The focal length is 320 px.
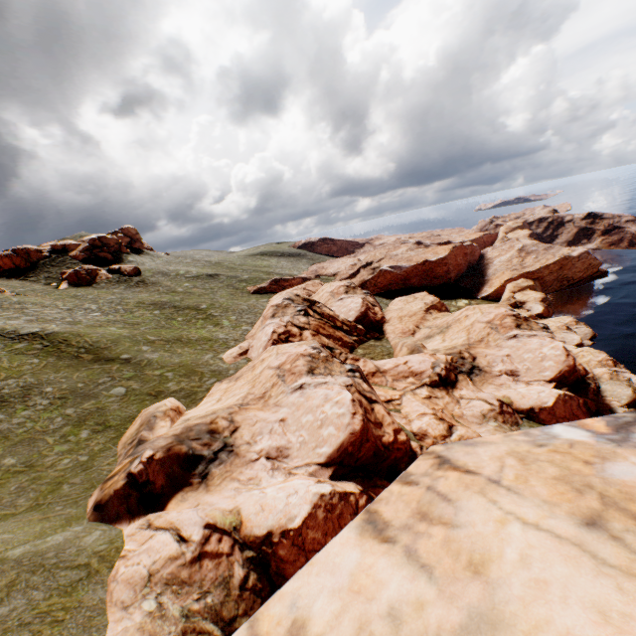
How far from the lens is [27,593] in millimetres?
11734

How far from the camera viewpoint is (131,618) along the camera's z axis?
11500 mm

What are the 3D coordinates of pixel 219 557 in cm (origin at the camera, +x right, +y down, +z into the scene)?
(-429, 1042, 1380)

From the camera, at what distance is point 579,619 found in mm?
1812

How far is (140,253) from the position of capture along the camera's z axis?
253 ft

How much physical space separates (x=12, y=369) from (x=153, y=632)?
29622 millimetres

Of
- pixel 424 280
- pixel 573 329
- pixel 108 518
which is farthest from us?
pixel 424 280

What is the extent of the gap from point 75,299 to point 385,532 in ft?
208

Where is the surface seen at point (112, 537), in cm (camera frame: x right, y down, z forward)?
(-981, 1047, 1520)

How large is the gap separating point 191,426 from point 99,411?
33.9 feet

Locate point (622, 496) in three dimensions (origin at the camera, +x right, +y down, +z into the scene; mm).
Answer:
(2660, 1558, 2777)

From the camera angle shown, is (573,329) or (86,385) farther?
(573,329)

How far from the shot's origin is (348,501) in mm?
15891

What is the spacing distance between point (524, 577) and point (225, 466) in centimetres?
1973

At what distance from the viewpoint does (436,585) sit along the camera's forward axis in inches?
91.8

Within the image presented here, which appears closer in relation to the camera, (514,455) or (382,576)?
(382,576)

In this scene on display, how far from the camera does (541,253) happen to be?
233 ft

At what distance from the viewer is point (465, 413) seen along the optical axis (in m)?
28.9

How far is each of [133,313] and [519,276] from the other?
70.9 metres

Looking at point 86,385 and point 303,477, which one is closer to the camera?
point 303,477

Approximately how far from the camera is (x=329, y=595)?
2598 mm

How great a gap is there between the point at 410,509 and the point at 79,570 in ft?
55.2

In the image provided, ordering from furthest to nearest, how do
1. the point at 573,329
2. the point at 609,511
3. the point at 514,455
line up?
the point at 573,329, the point at 514,455, the point at 609,511
